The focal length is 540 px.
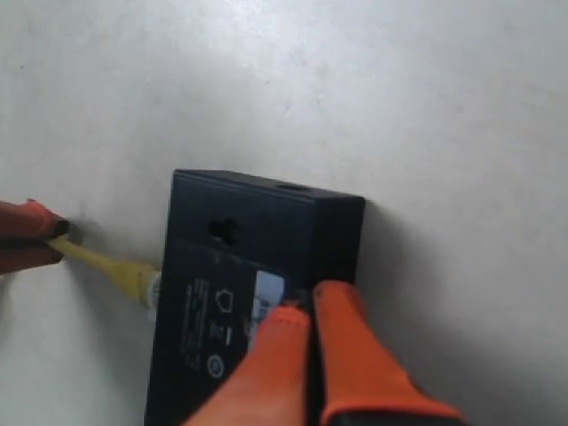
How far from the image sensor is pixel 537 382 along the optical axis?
0.122 metres

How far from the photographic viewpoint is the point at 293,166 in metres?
0.164

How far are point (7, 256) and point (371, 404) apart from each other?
0.549 ft

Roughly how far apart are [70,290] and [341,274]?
0.472 ft

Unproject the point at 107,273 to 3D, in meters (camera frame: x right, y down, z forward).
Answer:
(-0.069, 0.024, 0.218)

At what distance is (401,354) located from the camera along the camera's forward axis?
14.3 centimetres

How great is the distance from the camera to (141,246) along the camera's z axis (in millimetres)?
209

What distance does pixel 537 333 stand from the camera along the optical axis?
0.400ft

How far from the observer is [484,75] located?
0.128 meters

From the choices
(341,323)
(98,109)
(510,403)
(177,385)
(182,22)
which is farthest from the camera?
(98,109)

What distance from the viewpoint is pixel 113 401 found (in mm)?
218

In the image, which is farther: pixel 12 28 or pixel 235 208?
pixel 12 28

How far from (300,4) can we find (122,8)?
0.090 metres

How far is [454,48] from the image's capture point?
13.3cm

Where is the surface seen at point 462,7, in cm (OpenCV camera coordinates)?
(4.5, -5.2, 13.1)

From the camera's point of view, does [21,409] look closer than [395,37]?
No

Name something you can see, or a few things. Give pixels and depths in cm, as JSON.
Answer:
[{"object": "plug", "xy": [149, 290], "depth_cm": 18.0}, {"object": "box", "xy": [196, 328], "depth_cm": 14.2}]

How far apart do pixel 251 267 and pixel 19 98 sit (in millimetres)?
193
